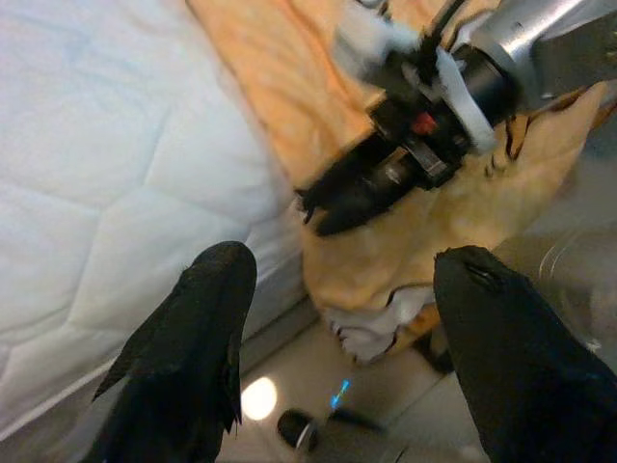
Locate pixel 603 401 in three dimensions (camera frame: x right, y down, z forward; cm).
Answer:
(4.2, 2.4, 5.6)

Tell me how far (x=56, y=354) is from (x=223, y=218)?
0.503ft

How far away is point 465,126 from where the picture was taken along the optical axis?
0.691ft

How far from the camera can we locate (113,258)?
288mm

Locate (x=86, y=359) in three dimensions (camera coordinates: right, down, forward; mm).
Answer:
(-167, 94, 292)

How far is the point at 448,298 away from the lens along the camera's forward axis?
94 mm

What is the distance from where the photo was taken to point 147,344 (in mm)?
63

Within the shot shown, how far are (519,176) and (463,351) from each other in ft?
1.479

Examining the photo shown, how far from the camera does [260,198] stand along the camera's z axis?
0.324 m

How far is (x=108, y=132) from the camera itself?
303mm

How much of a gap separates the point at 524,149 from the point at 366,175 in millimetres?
290

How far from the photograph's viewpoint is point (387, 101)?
0.237 m

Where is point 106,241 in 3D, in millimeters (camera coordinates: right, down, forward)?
(-150, 6, 287)

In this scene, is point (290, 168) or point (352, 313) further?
point (352, 313)

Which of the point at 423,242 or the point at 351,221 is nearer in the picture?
the point at 351,221

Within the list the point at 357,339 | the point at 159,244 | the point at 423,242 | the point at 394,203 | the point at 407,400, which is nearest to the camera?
the point at 394,203

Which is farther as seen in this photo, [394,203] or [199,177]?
[199,177]

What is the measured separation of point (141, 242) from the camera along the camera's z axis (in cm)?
29.4

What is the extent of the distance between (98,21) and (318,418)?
0.761 meters

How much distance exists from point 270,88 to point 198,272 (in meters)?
0.276

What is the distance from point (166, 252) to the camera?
0.301m

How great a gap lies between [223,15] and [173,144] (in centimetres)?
12.5

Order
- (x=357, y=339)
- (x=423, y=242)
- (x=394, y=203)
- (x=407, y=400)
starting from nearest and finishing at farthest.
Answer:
1. (x=394, y=203)
2. (x=423, y=242)
3. (x=357, y=339)
4. (x=407, y=400)
